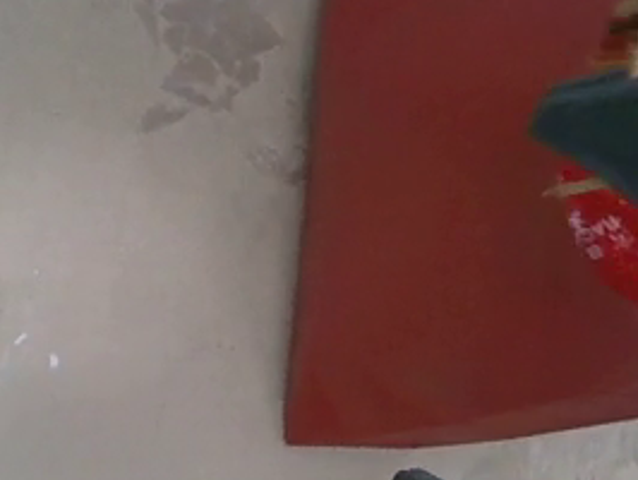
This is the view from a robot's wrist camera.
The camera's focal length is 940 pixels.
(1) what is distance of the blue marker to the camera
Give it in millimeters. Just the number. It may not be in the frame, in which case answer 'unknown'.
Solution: unknown
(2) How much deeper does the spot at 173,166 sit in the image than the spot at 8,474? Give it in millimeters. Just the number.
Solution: 80
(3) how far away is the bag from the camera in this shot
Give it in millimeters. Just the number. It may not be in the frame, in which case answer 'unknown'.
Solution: 498
